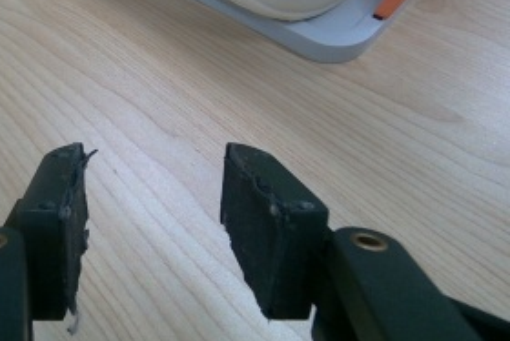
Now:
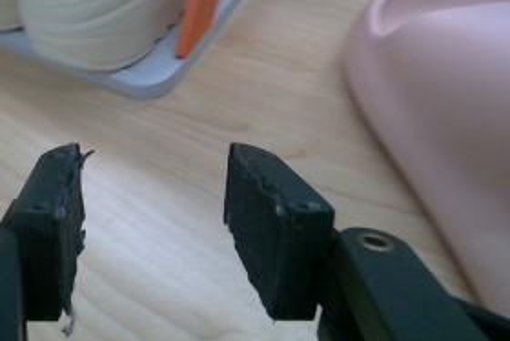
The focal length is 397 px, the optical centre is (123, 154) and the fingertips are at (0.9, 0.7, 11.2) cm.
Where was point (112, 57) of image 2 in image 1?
[299, 3]
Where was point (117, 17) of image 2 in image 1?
out of view
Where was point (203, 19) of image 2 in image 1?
out of view
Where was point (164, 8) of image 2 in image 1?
out of view
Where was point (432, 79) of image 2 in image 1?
out of view
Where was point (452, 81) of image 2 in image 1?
out of view
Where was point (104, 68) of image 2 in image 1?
[284, 15]
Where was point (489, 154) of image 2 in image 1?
out of view
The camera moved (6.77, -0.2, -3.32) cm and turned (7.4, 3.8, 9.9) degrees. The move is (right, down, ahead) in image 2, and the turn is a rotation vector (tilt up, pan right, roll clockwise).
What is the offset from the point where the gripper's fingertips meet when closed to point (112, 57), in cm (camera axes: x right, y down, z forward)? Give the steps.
Same point in image 1: (299, 3)
Lens distortion: small
Corrected for the turn = (299, 3) rotated by (-7.4, -3.8, -9.9) degrees = (240, 38)
Shift in x = 240 - 112 = 128 px
Pixels from centre = 240 - 123 = 117 px
Depth = (focal length * move right - pixels from centre * move ahead) / shift = (397 * 6.77 - 117 * (-3.32)) / 128 = (2687.69 - (-388.44)) / 128 = 3076.13 / 128 = 24.0 cm
Right of the camera = (x - centre x) * depth / focal length = (112 - 123) * 24.0 / 397 = -0.7 cm
Down from the camera = (y - centre y) * depth / focal length = (57 - 154) * 24.0 / 397 = -5.9 cm
From the fingertips = (right, down, depth) - fingertips = (-0.7, -5.9, 24.0) - (0.9, 0.7, 11.2) = (-1.6, -6.6, 12.8) cm
Between the fingers? no
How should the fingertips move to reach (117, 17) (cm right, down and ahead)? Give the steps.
Same point in image 1: out of view, so can't triangulate
Depth: about 22.1 cm
Right of the camera = (x - centre x) * depth / focal length = (117 - 123) * 22.1 / 397 = -0.3 cm
Down from the camera = (y - centre y) * depth / focal length = (17 - 154) * 22.1 / 397 = -7.6 cm
From the fingertips = (right, down, depth) - fingertips = (-0.3, -7.6, 22.1) - (0.9, 0.7, 11.2) = (-1.2, -8.3, 10.9) cm
Between the fingers? no
